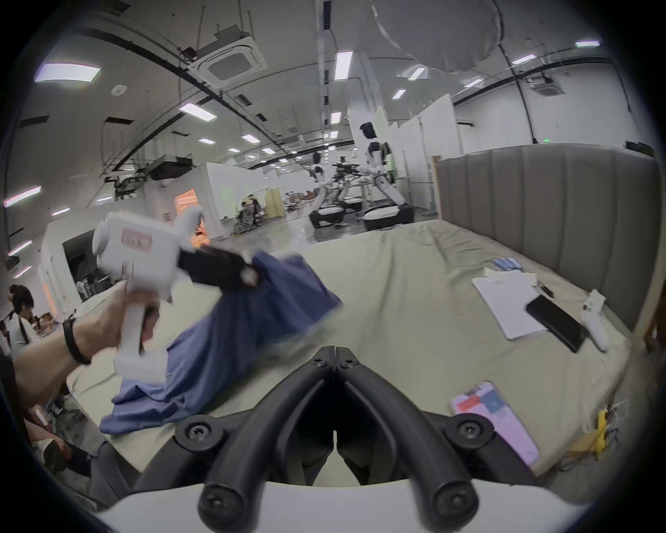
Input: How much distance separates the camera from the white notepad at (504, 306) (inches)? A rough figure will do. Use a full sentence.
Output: The white notepad at (504, 306) appears at a camera distance of 12 inches.
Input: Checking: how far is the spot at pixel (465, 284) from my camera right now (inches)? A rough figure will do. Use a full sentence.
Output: The spot at pixel (465, 284) has a depth from the camera of 17 inches.
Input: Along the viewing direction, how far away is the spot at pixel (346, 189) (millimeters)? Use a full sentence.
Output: The spot at pixel (346, 189) is at a depth of 4991 millimeters.
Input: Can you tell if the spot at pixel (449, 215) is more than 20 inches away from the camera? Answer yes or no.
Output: Yes.
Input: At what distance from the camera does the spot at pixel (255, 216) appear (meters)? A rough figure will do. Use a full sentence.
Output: In this image, the depth of the spot at pixel (255, 216) is roughly 7.09 meters.
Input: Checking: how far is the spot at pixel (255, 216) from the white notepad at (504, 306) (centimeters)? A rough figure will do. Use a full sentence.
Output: The spot at pixel (255, 216) and the white notepad at (504, 306) sit about 784 centimeters from each other.
